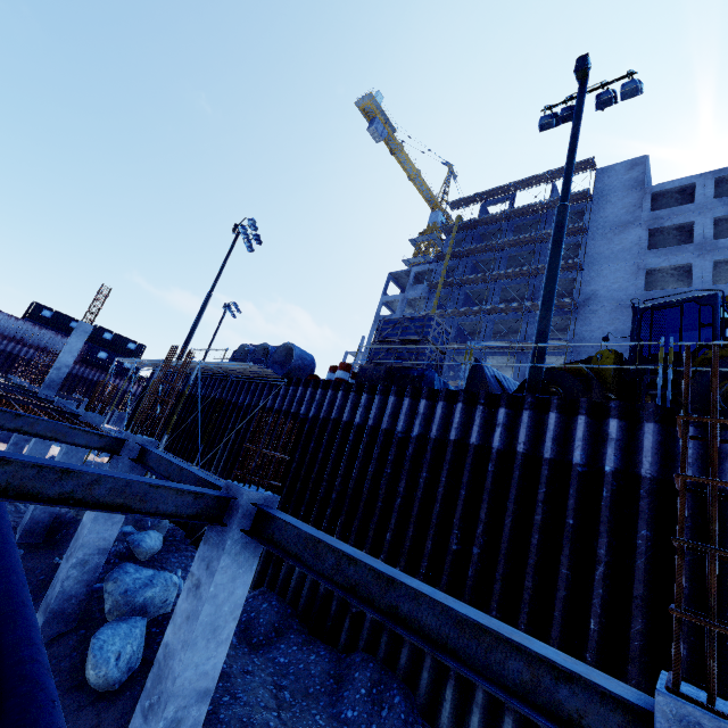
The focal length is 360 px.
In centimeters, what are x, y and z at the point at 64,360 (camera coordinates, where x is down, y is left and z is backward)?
(-21, 1576, -1914)

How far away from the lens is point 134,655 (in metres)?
6.61

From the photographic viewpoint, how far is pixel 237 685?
662 centimetres

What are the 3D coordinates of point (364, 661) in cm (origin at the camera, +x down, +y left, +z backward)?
(593, -1, -726)

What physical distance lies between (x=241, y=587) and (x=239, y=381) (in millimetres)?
11441

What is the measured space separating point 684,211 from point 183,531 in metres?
41.4

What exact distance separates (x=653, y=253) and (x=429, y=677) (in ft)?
118

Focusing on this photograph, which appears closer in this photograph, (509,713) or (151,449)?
(509,713)

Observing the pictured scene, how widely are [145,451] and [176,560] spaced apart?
5.38 meters

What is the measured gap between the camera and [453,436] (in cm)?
829

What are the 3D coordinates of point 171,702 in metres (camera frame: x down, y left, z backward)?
(4.02, 2.29, -4.33)

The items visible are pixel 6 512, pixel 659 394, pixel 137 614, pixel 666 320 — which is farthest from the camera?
pixel 666 320

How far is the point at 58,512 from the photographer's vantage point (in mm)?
12320

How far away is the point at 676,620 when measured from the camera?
214 centimetres

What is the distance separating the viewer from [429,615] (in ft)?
10.4

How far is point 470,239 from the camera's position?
143ft

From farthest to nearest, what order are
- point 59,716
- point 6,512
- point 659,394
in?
point 6,512
point 659,394
point 59,716

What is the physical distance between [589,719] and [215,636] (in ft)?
14.2

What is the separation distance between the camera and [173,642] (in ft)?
15.3

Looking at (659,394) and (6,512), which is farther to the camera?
(6,512)

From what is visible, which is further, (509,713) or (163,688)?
(509,713)

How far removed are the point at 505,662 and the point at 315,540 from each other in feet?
7.38

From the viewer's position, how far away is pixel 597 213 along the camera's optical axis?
34594 mm
